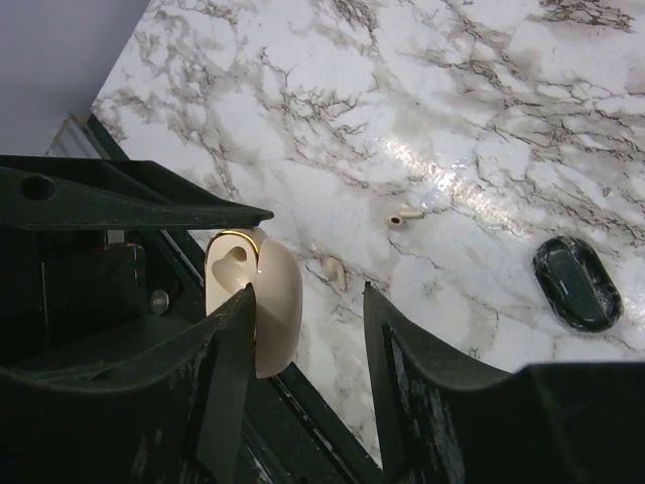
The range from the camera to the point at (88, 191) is 0.139 metres.
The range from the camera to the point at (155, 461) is 0.064 metres.
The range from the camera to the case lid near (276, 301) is 0.149 metres.
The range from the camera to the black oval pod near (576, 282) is 0.256 metres.
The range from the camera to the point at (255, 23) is 0.457 metres.
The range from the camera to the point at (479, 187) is 0.317 metres.
